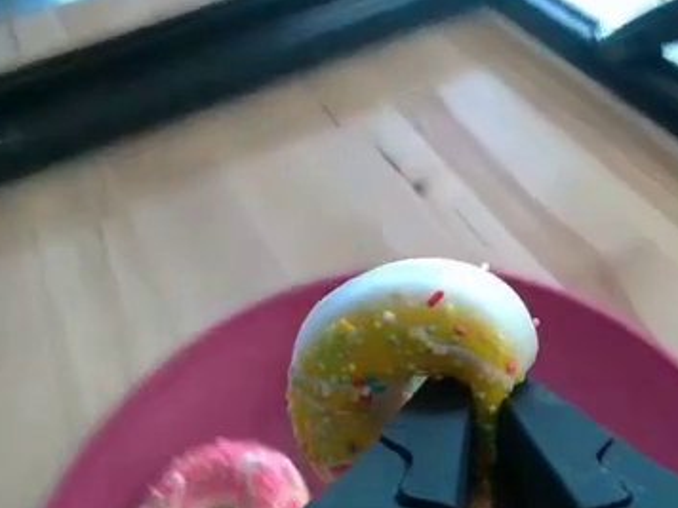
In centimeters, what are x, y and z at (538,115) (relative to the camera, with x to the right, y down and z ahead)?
(9.7, -6.8, 29.2)

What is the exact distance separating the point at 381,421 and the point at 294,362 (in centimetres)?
1.8

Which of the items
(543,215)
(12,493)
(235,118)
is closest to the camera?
(12,493)

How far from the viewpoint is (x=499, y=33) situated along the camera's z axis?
13.68 inches

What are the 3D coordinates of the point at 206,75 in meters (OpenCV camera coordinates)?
(-0.068, -0.095, 0.343)

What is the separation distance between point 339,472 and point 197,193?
216 mm

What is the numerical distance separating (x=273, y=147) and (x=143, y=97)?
0.260ft

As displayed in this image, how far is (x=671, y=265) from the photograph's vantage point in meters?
0.219

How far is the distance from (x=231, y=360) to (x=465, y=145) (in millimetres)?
152

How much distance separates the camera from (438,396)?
86 mm

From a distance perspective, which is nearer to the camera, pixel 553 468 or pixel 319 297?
pixel 553 468

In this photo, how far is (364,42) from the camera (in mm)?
360

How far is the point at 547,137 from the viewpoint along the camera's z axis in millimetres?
280

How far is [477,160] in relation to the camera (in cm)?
27.8

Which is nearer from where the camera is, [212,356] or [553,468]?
[553,468]

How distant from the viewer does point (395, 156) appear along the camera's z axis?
290 millimetres

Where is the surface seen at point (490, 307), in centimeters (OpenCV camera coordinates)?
(2.3, 0.8, 9.0)

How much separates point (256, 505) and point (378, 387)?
0.315ft

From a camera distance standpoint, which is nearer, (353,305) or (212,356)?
(353,305)

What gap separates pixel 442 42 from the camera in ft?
1.147

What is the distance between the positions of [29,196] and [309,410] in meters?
0.266

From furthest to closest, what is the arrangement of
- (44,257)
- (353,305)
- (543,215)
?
(44,257) → (543,215) → (353,305)

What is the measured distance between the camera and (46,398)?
0.769 ft
